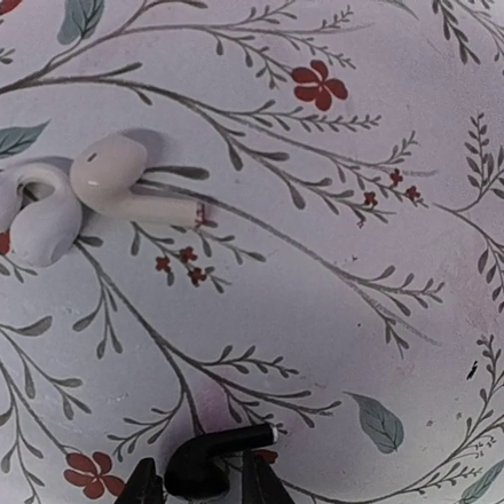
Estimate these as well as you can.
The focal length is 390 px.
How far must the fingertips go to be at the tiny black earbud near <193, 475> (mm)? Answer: Something like 4 millimeters.
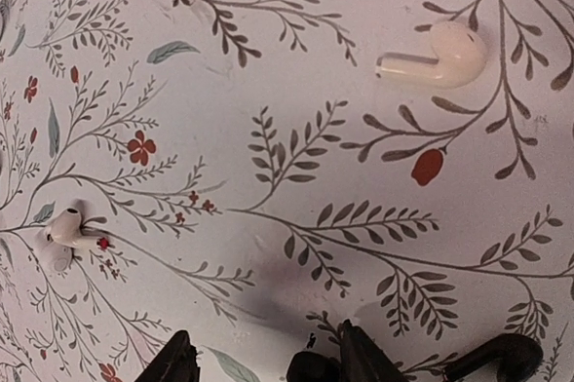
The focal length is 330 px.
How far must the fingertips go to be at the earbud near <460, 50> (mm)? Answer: Something like 100 millimeters.
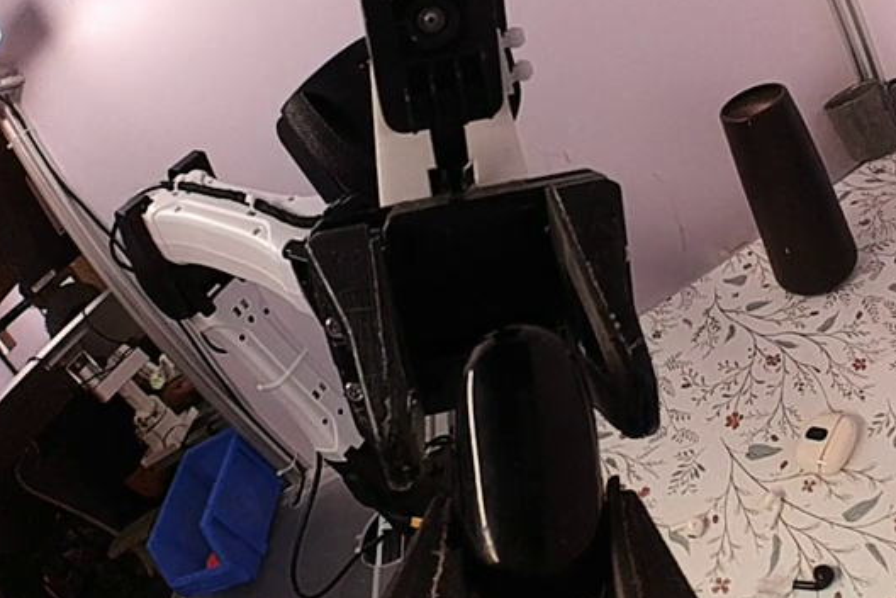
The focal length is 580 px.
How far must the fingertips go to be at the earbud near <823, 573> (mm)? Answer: Something like 353 millimeters.
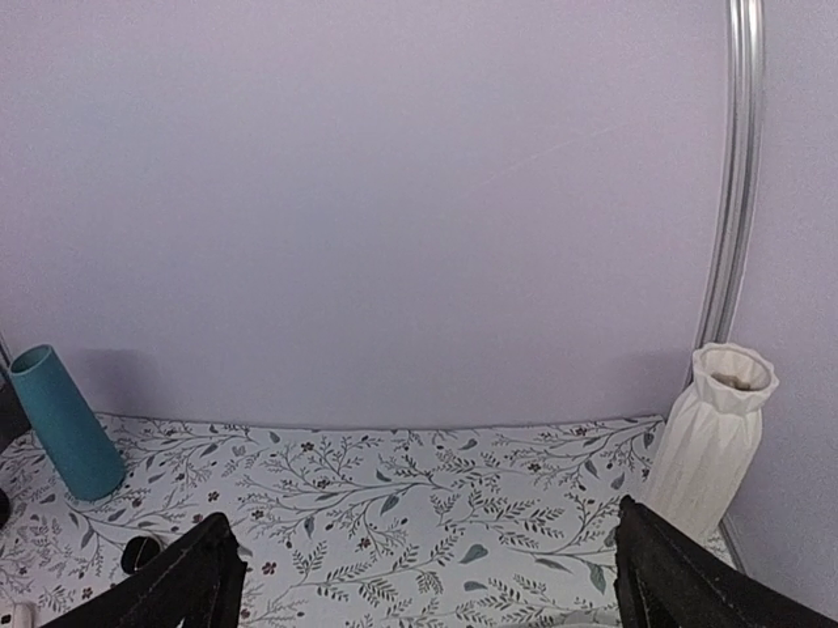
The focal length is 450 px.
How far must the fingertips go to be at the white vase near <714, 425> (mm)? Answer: Something like 269 millimeters.
